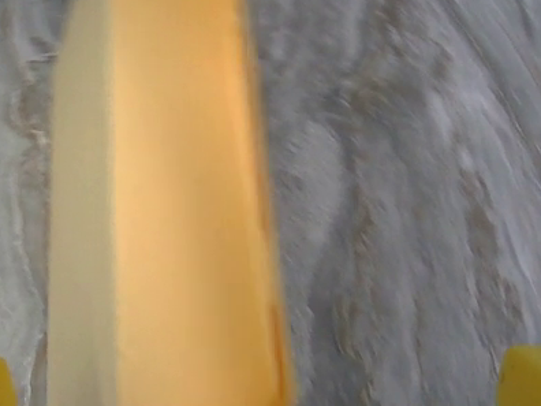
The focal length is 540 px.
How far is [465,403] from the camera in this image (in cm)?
29.7

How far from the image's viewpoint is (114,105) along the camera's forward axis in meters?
0.133

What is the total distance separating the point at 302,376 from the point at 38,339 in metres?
0.119

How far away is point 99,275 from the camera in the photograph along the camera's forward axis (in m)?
0.132

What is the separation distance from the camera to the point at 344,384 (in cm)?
26.4

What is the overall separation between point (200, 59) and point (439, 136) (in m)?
0.239

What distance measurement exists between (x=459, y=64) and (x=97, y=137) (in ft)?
1.016

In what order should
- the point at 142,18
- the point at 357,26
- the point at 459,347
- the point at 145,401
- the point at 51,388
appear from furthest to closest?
1. the point at 357,26
2. the point at 459,347
3. the point at 51,388
4. the point at 142,18
5. the point at 145,401

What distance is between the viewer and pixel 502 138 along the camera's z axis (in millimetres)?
379

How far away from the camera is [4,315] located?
20.1cm

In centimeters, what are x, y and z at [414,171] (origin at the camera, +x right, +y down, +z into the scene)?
(8.7, -1.9, 32.8)

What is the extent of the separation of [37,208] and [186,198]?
113 millimetres

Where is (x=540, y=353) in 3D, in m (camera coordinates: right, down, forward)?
(0.043, 0.024, 0.088)

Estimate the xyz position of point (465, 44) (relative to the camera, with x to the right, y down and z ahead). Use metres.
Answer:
(0.143, -0.116, 0.390)

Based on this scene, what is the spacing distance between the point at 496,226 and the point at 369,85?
0.123 m

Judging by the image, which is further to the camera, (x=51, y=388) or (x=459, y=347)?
(x=459, y=347)

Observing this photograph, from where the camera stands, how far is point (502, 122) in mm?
384

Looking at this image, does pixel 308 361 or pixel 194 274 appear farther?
pixel 308 361

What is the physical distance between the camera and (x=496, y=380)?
313 mm

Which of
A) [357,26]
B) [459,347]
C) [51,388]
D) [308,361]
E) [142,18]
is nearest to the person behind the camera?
[142,18]

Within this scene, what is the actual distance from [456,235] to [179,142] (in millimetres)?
239

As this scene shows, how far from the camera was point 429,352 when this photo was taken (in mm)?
295

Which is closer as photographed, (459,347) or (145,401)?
(145,401)
